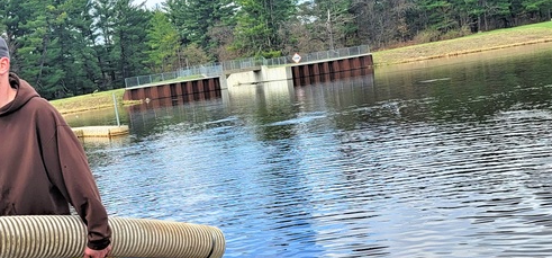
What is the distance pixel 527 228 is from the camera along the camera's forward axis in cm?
997

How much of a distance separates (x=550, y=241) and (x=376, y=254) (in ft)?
6.14

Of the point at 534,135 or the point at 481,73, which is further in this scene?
the point at 481,73

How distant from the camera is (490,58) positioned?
6101cm

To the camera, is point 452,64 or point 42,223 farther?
point 452,64

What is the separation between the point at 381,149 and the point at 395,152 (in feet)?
3.00

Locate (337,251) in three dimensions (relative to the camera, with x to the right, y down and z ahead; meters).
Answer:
(0.74, 1.48, 9.86)

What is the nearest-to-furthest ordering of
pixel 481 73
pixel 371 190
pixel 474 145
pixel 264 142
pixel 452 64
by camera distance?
pixel 371 190, pixel 474 145, pixel 264 142, pixel 481 73, pixel 452 64

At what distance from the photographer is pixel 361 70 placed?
72.2m

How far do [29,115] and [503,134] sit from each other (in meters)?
15.8

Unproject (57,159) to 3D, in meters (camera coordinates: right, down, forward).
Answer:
(-1.15, 0.16, 4.17)

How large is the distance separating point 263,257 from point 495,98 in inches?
781

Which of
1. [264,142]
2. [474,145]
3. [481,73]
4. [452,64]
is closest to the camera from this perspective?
[474,145]

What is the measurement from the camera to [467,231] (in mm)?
10094

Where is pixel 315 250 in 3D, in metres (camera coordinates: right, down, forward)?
(0.48, 1.49, 10.02)

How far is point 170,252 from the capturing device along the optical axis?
523 cm

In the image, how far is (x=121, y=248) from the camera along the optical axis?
15.2 ft

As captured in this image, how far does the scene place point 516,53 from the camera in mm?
62338

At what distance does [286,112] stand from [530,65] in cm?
1519

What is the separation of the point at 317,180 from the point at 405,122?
9.45 metres

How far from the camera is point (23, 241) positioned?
3.86 m

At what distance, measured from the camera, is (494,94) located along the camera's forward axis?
30.1m

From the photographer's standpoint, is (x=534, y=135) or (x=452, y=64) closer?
(x=534, y=135)
